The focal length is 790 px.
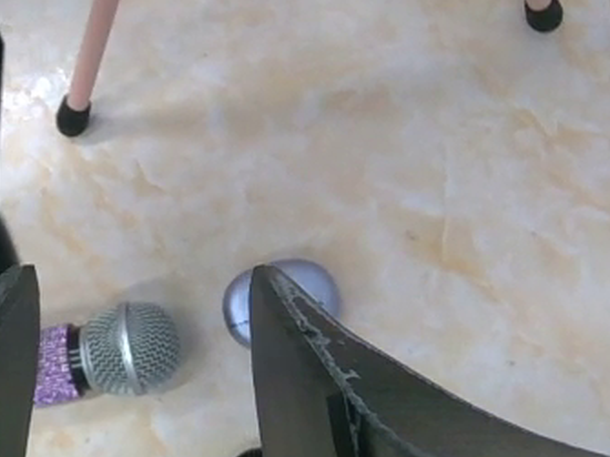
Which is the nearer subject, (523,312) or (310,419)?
(310,419)

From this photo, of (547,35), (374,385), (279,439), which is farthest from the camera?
(547,35)

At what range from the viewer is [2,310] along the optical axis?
109 mm

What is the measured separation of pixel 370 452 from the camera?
0.241 ft

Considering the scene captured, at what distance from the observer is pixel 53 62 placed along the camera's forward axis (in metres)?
0.477

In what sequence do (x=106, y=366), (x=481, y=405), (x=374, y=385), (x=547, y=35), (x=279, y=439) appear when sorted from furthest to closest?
(x=547, y=35) → (x=481, y=405) → (x=106, y=366) → (x=279, y=439) → (x=374, y=385)

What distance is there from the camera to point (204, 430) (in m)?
0.445

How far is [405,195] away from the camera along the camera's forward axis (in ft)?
1.564

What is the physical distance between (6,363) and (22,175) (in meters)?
0.386

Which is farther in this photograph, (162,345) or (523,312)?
(523,312)

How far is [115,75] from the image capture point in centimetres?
47.9

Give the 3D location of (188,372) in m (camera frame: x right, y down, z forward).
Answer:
(-0.067, 0.082, 0.450)

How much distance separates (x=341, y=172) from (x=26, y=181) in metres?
0.191

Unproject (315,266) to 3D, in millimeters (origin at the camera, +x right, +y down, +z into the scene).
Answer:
(4, 21, 446)

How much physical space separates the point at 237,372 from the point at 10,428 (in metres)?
0.349

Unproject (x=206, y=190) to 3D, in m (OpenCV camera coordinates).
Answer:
(-0.060, -0.023, 0.469)

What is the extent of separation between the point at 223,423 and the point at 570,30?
31.2 cm

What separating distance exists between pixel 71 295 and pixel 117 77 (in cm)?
13.9

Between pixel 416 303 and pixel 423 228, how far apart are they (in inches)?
1.70

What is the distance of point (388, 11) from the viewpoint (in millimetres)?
497

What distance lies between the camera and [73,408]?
44.2 cm

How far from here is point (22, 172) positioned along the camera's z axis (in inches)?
18.27

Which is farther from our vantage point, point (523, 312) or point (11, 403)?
point (523, 312)
